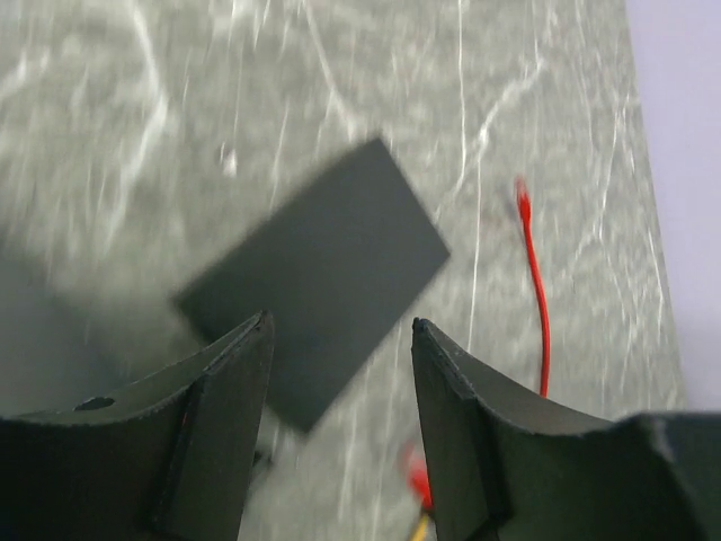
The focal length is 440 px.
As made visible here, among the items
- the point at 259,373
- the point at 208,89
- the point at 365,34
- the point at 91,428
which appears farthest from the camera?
the point at 365,34

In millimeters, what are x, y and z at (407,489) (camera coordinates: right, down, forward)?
(33, 149, 301)

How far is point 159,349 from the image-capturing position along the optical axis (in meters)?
0.214

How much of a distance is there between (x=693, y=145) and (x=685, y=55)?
0.116 metres

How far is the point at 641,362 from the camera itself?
1.768 ft

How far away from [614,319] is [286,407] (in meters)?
0.433

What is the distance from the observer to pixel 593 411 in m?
0.459

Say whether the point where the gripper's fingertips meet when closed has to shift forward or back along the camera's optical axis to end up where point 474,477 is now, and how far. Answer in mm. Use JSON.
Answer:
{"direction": "back", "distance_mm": 77}

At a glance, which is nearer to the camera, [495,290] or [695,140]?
[495,290]

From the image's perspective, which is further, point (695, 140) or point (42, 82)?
point (695, 140)

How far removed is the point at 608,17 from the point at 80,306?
66.5 cm

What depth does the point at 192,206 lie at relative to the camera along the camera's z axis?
22.8cm

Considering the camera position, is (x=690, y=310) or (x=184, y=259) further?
(x=690, y=310)

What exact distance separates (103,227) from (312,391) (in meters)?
0.131

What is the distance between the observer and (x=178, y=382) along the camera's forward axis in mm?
88

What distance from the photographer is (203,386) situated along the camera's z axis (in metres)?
0.087

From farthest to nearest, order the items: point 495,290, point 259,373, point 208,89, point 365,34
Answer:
point 495,290
point 365,34
point 208,89
point 259,373

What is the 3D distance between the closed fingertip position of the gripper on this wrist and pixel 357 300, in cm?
10.8

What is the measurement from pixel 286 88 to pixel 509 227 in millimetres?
230

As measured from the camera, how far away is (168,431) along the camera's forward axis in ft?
0.230

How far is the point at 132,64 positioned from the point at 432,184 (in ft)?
0.689

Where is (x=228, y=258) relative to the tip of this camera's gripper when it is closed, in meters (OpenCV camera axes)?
(-0.057, -0.025, 0.064)

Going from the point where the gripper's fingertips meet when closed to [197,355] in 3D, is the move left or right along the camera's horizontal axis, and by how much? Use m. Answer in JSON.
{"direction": "left", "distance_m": 0.033}

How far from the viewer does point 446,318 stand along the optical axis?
33.7 centimetres

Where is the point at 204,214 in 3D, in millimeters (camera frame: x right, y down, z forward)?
(-81, -31, 232)

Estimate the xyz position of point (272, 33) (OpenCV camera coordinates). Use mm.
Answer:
(-52, -145, 264)

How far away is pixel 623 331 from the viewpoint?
515 mm
